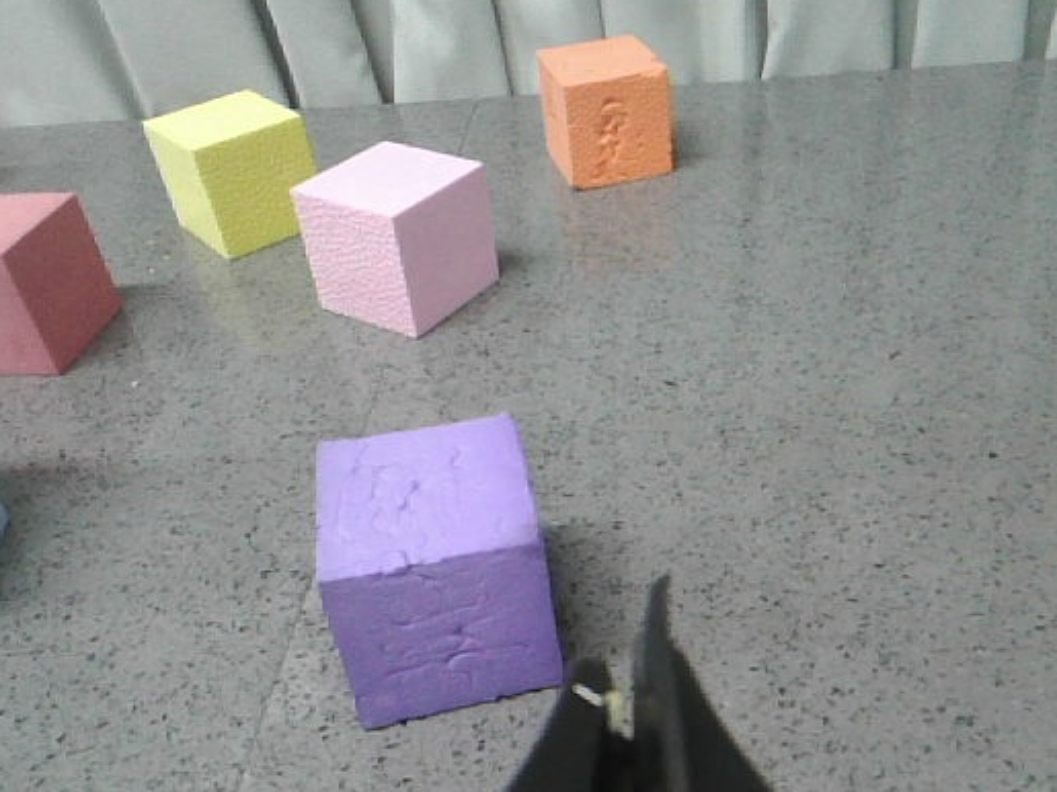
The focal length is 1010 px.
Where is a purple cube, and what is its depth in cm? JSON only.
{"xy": [434, 573], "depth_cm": 26.0}
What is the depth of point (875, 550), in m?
0.332
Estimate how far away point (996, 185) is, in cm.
53.8
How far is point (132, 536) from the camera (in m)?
0.364
